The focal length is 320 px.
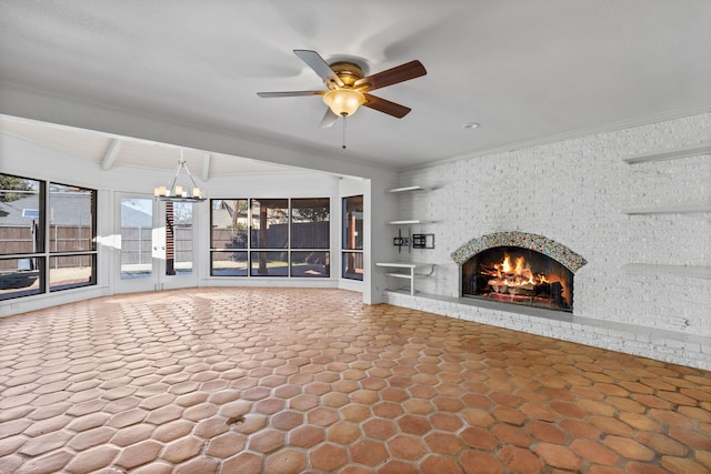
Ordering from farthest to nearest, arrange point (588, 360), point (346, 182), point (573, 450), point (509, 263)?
point (346, 182), point (509, 263), point (588, 360), point (573, 450)

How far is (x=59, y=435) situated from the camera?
6.56 ft

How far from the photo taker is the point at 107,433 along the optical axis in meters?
2.02

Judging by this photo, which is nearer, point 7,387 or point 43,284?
point 7,387

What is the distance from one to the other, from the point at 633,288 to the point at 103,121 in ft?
19.6

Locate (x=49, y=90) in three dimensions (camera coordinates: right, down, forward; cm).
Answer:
(-275, -132, 284)

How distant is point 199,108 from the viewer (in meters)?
3.25

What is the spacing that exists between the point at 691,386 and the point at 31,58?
5841 mm

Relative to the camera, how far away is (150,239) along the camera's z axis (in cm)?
707

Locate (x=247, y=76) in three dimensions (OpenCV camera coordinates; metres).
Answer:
(-0.90, -1.33, 2.62)

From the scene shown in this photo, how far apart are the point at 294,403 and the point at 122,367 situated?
1857 mm

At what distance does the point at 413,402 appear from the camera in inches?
93.4

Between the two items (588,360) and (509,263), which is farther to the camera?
(509,263)

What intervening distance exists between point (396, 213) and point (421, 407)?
4231mm

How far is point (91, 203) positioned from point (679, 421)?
8.73 meters

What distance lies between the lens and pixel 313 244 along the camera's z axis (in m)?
7.77

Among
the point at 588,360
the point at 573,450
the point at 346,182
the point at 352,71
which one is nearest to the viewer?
the point at 573,450

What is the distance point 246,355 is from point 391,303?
3.04 meters

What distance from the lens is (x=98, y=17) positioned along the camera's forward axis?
1931 mm

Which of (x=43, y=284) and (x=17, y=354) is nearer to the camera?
(x=17, y=354)

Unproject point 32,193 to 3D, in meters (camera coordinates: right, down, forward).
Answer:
(-5.34, -0.72, 5.23)

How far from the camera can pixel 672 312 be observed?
3.40 meters

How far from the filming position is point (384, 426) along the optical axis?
2.08 metres
